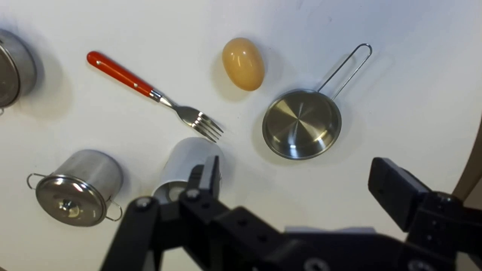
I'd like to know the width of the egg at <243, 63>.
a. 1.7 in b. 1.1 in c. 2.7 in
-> a
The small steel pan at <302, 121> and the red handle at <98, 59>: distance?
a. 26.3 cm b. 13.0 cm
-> a
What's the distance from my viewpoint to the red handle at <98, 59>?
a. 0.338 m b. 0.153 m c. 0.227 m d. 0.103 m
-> a
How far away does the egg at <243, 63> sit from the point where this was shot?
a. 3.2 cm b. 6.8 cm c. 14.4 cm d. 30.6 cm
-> d
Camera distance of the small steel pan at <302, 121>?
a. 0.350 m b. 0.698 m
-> a
